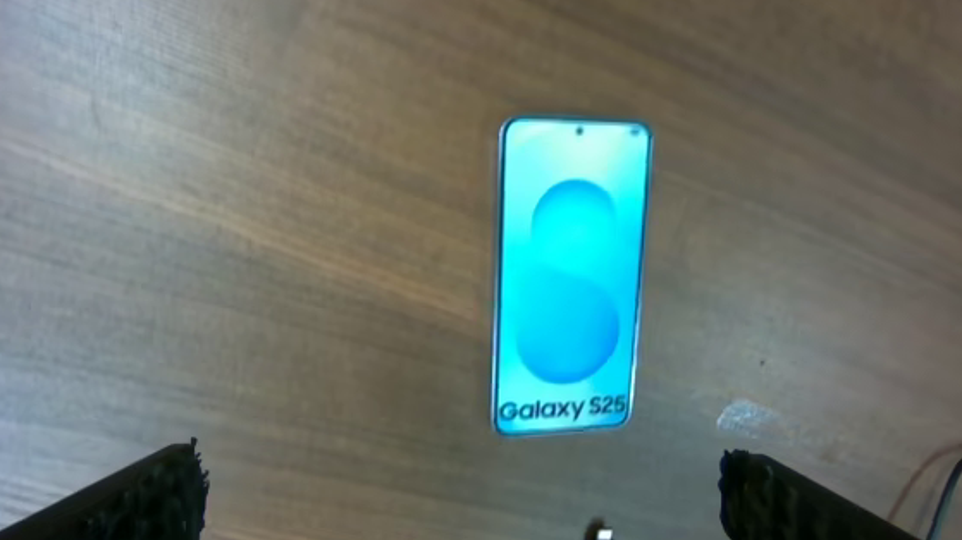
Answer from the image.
**Does the extended centerline of the gripper come within 30 millimeters of the phone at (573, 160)? (Y/N)**
N

**What's the distance to the phone from the camera position? Answer in a sentence.**
That's 244 millimeters.

